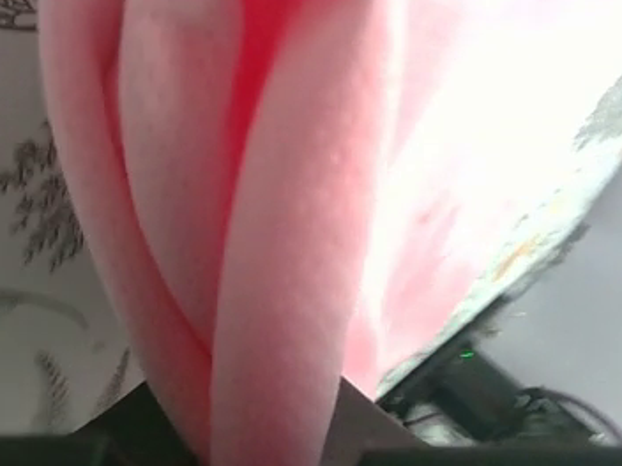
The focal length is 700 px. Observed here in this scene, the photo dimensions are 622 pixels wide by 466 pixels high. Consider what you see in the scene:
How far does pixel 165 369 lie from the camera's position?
83mm

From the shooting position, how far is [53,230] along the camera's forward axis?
110 millimetres

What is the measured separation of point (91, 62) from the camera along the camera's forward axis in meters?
0.077

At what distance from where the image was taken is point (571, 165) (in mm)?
464

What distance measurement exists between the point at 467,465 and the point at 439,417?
579 mm

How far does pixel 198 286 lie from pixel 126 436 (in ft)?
0.062

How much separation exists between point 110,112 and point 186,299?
24 millimetres

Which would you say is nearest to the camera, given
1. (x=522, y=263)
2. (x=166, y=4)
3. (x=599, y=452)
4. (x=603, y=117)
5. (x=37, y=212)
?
(x=599, y=452)

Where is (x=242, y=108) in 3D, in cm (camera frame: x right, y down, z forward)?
(-0.8, -1.4, 7.9)

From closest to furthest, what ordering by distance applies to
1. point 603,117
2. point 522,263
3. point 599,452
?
1. point 599,452
2. point 603,117
3. point 522,263

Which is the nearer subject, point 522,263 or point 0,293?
point 0,293

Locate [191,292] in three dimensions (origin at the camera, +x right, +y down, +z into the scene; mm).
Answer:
(-14, 7, 82)

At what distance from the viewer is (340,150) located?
74mm

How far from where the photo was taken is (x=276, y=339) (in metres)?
0.076

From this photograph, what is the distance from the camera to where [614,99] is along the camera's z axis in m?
0.440

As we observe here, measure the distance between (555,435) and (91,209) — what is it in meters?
0.526

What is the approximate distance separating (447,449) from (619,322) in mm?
827

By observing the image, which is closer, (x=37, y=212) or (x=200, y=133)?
(x=200, y=133)

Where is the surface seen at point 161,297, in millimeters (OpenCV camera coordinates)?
(-18, 8, 83)

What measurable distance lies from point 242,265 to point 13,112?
0.040 m

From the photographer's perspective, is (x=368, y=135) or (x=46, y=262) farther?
(x=46, y=262)

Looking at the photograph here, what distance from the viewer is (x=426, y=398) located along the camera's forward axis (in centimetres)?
58.5

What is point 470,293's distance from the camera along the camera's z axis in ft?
1.617
